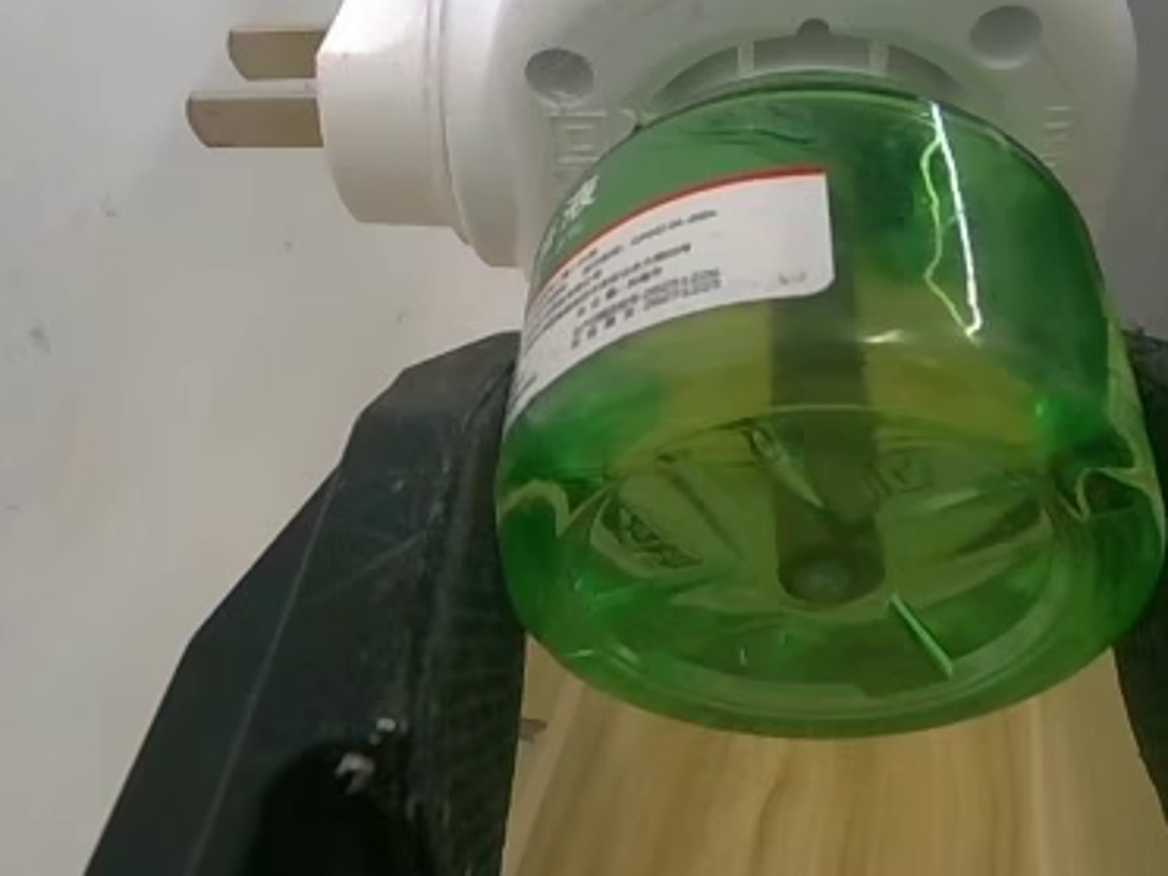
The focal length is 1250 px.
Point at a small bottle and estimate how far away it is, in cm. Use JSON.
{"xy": [824, 488], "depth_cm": 7.1}
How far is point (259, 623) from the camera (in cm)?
6.4
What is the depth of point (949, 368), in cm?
6.6
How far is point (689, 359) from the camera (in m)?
0.07
